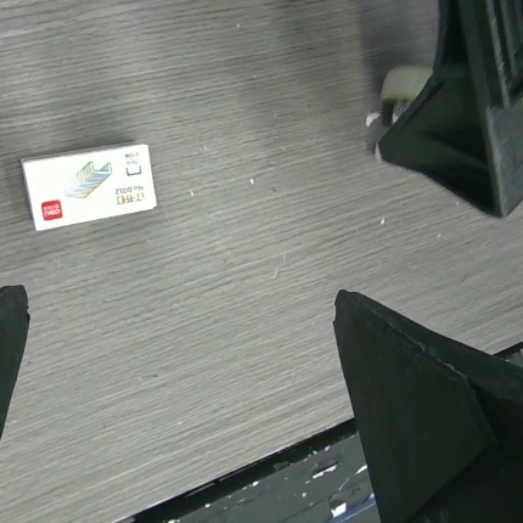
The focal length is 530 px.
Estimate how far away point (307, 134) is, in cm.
28.7
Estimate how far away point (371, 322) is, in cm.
11.8
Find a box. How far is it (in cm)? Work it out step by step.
Location: (90, 185)
Edges: (29, 195), (150, 175)
Size in pixels = √((150 - 29)² + (195 - 175)²) = 123 px
Actual size ≈ 5.4 cm
Depth = focal length × actual size / size in pixels = 530 × 5.4 / 123 = 23.3 cm
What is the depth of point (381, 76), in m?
0.30
